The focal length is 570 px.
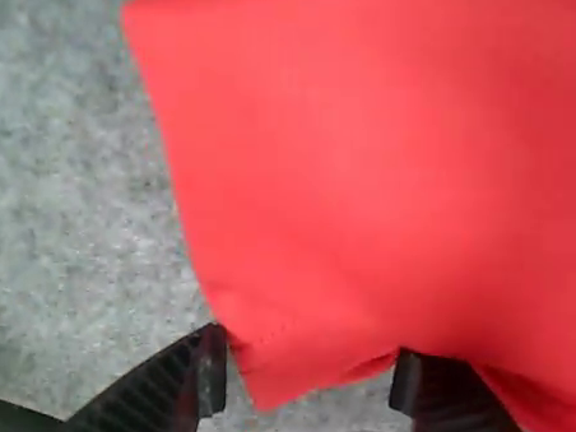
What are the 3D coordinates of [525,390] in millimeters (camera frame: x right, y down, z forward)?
(51, 38, 124)

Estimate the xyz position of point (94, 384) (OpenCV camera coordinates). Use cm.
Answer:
(-4.8, 4.2, 14.0)

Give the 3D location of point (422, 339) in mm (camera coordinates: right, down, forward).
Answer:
(29, 26, 122)

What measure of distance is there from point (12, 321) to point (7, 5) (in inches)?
2.79

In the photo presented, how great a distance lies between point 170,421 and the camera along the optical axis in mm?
99

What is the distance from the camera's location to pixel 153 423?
0.318 feet

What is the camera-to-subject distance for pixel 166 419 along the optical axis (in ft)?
0.32

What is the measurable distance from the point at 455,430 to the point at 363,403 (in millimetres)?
46

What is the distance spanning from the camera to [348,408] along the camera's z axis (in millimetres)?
140

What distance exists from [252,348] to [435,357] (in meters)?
0.04

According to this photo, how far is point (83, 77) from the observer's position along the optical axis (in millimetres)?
112

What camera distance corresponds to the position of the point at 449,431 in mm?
96

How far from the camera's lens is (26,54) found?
4.34 inches

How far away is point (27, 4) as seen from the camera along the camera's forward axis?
107mm

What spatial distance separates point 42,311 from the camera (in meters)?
0.13

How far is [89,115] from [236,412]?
3.10 inches
